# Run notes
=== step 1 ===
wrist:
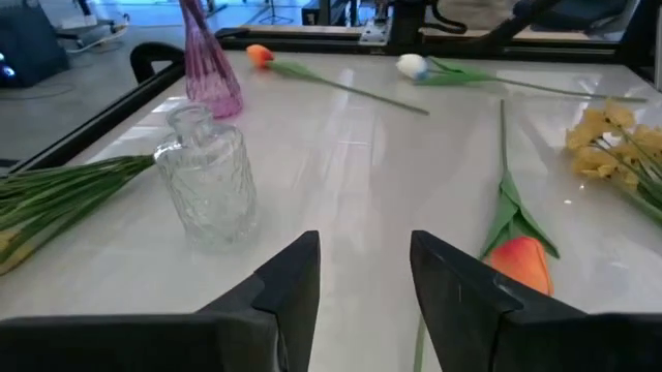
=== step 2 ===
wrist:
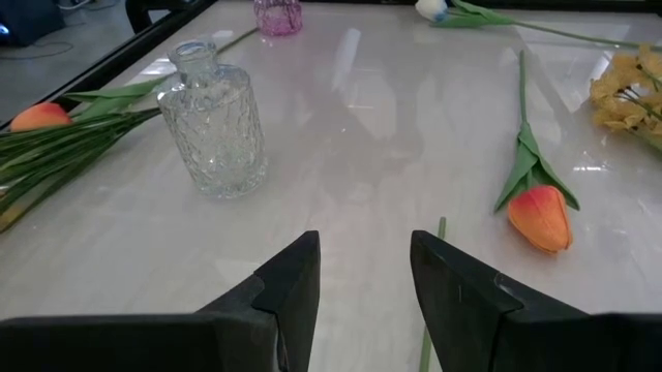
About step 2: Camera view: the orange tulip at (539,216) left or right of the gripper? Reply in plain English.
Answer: Hmm, right.
